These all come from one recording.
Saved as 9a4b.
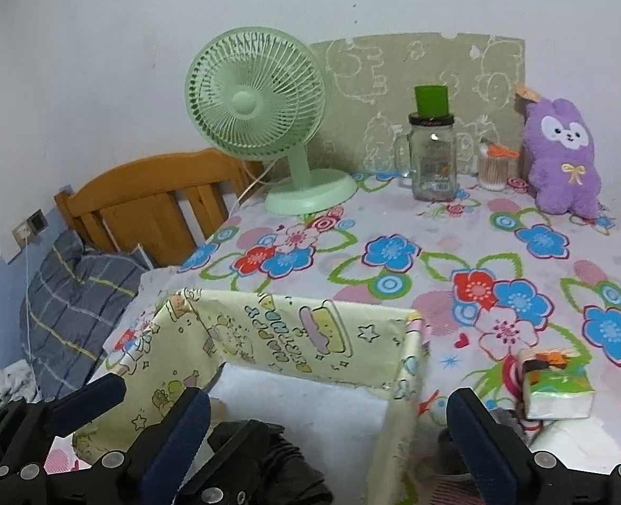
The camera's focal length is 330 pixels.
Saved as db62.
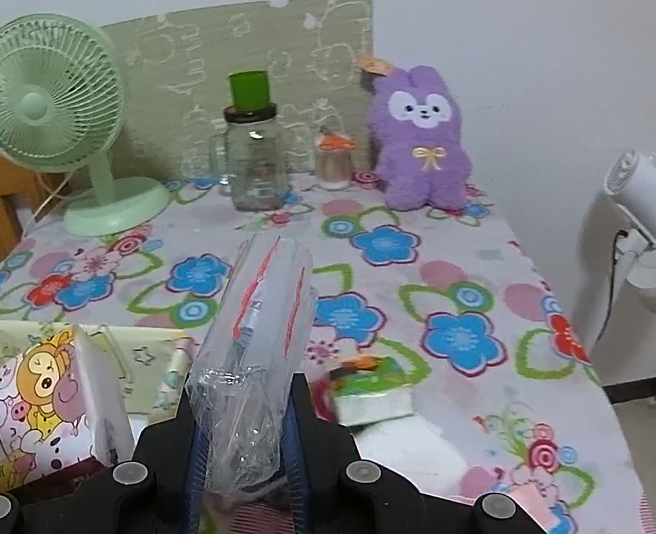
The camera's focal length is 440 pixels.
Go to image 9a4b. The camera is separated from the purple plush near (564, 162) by 391 mm.
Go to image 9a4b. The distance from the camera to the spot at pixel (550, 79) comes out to 420 mm.
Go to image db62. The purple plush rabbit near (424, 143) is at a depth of 582 mm.
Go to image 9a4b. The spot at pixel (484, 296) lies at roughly 313 mm from the camera.
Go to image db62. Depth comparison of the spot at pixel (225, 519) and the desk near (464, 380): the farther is the desk near (464, 380).
